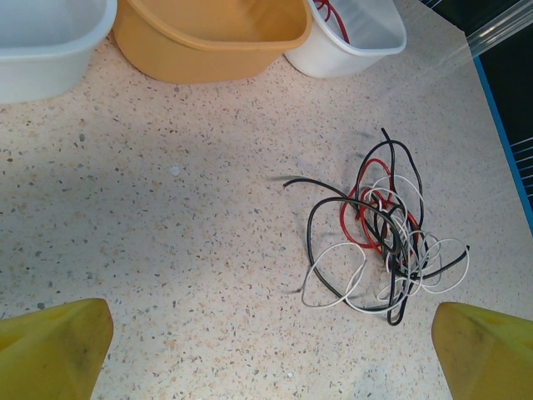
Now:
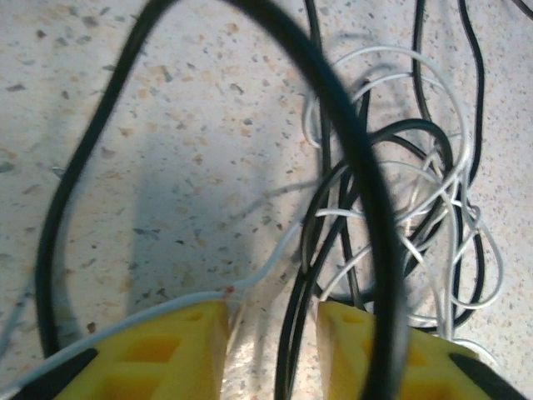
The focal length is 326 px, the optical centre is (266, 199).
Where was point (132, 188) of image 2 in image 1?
[292, 200]
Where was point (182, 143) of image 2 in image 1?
[304, 192]
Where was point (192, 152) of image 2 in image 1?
[307, 195]
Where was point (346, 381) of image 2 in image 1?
on the gripper
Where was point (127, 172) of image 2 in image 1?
[291, 196]
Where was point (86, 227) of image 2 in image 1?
[282, 207]
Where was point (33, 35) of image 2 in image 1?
[276, 159]
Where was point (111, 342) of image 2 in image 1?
on the gripper
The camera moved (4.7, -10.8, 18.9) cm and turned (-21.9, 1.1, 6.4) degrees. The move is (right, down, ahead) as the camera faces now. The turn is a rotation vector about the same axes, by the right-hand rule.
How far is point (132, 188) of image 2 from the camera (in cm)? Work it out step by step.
Same point in image 1: (292, 200)
Lens distortion: small
Corrected for the turn = (292, 200) rotated by (21.9, -1.1, -6.4) degrees = (280, 67)
Shift in x = 280 − 132 = 148 px
Pixels from centre = 280 − 266 = 14 px
Depth = (focal length × move right − pixels from centre × move ahead) ÷ shift = (326 × 4.7 − 14 × 18.9) ÷ 148 = (1532.2 − 264.6) ÷ 148 = 1267.6 ÷ 148 = 8.6 cm
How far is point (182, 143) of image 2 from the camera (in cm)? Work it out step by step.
Same point in image 1: (304, 192)
Lens distortion: small
Corrected for the turn = (304, 192) rotated by (21.9, -1.1, -6.4) degrees = (292, 56)
Shift in x = 292 − 182 = 110 px
Pixels from centre = 292 − 266 = 26 px
Depth = (focal length × move right − pixels from centre × move ahead) ÷ shift = (326 × 4.7 − 26 × 18.9) ÷ 110 = (1532.2 − 491.4) ÷ 110 = 1040.8 ÷ 110 = 9.5 cm
